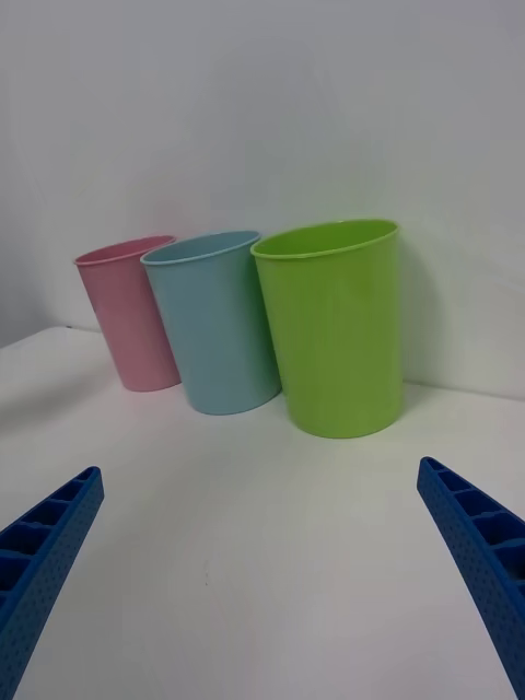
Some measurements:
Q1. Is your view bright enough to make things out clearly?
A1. Yes, it's well lit

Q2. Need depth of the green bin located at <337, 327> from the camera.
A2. About 17.3 inches.

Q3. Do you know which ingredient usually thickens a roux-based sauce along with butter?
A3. Flour

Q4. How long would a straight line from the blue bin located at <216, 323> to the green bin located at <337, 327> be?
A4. Roughly 6.5 inches.

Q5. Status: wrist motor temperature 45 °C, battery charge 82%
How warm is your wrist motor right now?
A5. My wrist motor is at 45 °C.

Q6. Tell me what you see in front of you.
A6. I see pink, light blue and green bins standing in a row on a white surface against a white wall, with my blue gripper fingers at the edges.

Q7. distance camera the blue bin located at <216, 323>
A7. It's about 21.1 inches away.

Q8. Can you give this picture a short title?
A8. Three Colourful Bins in a Row

